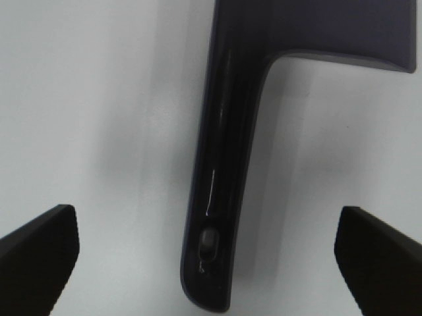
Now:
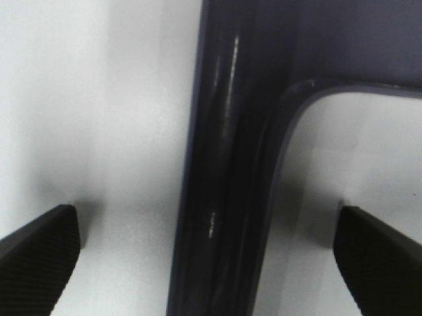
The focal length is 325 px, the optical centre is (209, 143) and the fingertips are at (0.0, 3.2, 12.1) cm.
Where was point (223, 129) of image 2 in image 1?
[225, 82]
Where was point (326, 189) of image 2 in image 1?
[291, 125]
